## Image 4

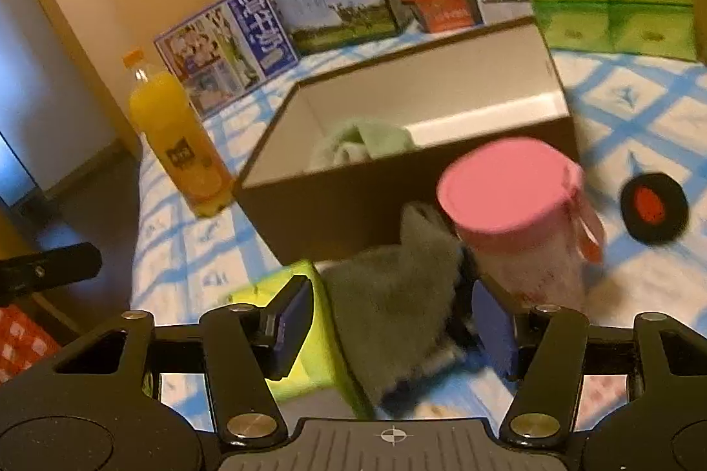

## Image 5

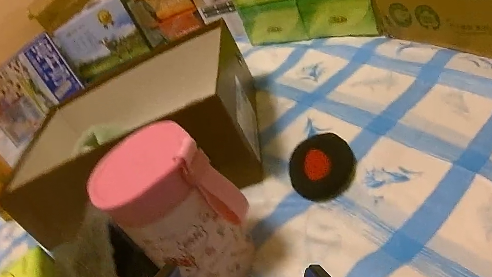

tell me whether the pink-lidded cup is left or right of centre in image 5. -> left
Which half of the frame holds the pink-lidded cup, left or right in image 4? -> right
